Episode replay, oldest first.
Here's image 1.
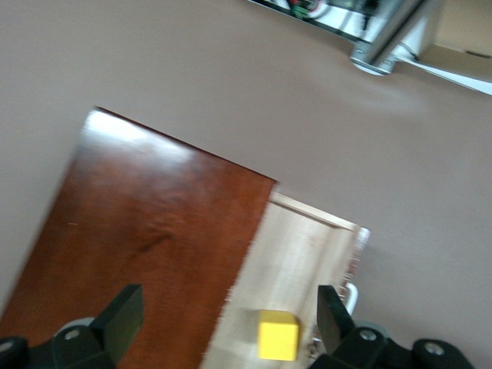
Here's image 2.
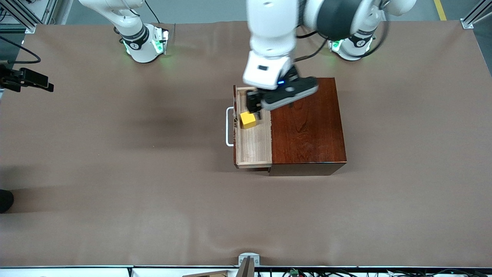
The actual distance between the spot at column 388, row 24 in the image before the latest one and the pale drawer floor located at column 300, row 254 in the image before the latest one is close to thirty-eight centimetres.
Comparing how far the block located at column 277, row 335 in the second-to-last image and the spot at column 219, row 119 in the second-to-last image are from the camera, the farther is the spot at column 219, row 119 in the second-to-last image.
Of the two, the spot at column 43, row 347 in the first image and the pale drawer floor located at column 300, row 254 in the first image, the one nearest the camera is the spot at column 43, row 347 in the first image.
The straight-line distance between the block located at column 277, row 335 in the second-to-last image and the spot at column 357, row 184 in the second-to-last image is thirty-three centimetres.
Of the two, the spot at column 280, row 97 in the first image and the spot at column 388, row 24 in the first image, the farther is the spot at column 280, row 97 in the first image.
